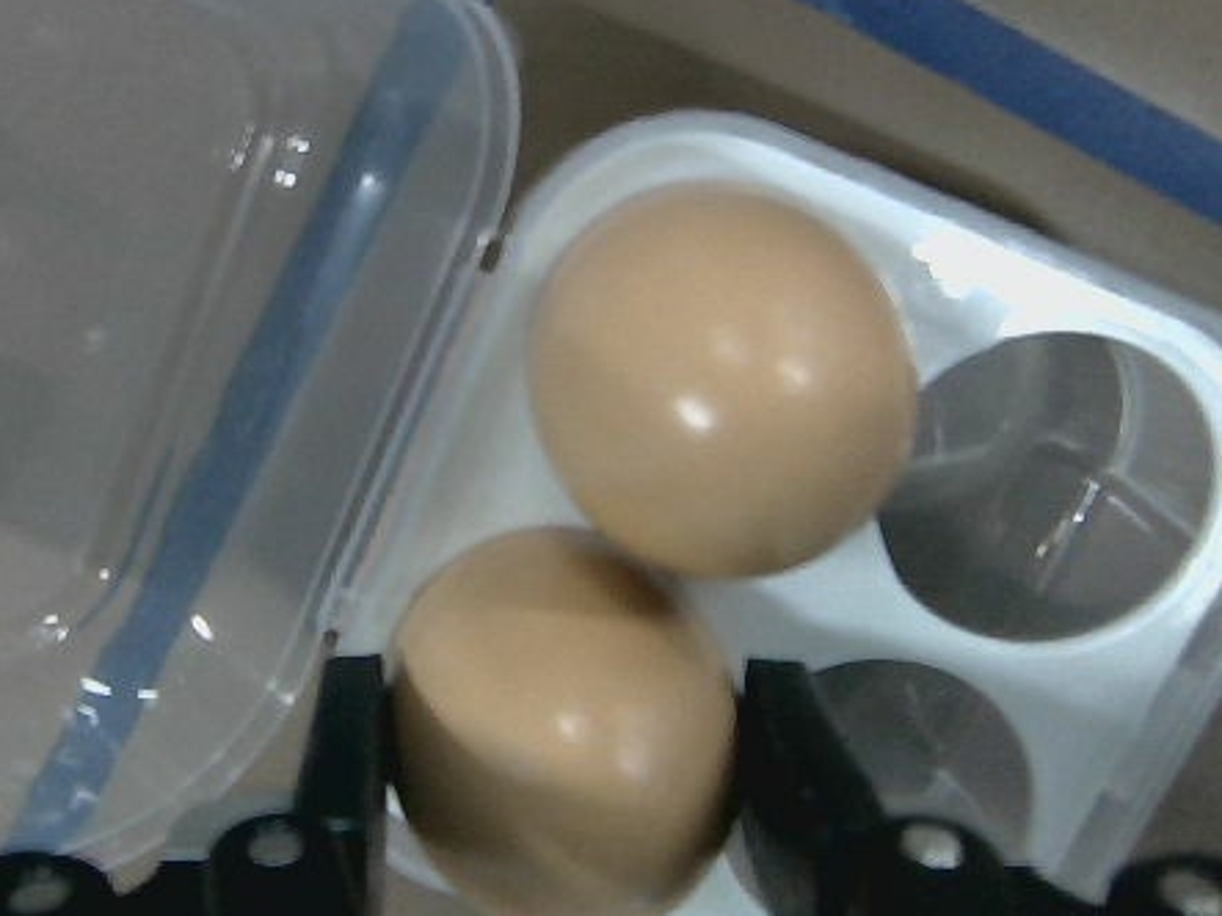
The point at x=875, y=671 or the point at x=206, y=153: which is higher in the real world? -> point at x=875, y=671
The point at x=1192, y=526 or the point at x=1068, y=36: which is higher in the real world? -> point at x=1192, y=526
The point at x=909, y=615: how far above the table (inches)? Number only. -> 1.1
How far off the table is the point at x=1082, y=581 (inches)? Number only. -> 0.8
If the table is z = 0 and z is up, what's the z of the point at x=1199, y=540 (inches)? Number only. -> 1.1
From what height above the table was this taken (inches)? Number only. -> 7.0
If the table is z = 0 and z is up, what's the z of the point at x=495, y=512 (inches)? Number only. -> 1.3
